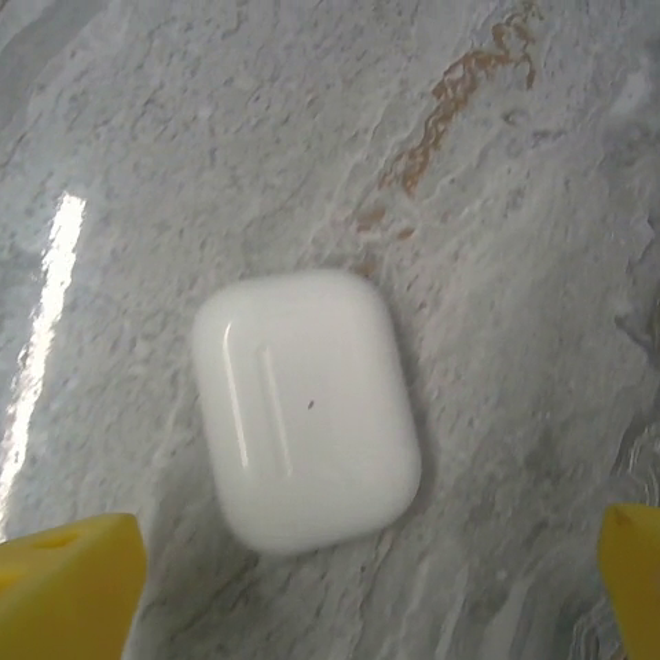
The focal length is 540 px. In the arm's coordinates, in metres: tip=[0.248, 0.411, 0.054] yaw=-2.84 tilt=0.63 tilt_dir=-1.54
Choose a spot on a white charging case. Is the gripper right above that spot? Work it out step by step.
White charging case: at (315, 454)
Where the gripper would land: (354, 515)
Error right in the image ≈ -0.008 m
Error up in the image ≈ 0.013 m
Image right, in the arm's axes = (cos(yaw), sin(yaw)) = (cos(-2.84), sin(-2.84)) = (-0.955, -0.297)
Image up, in the arm's axes = (-sin(yaw), cos(yaw)) = (0.297, -0.955)
Move = error right × image right + error up × image up = -0.008 × (-0.955, -0.297) + 0.013 × (0.297, -0.955) = (0.012, -0.010) m
Goal = tip + move = (0.248, 0.411) + (0.012, -0.010) = (0.260, 0.401) m
Distance to move = √(0.012² + (-0.010)²) = 0.016 m
Lined up (within 0.02 m)? 0.016 < 0.02, so yes
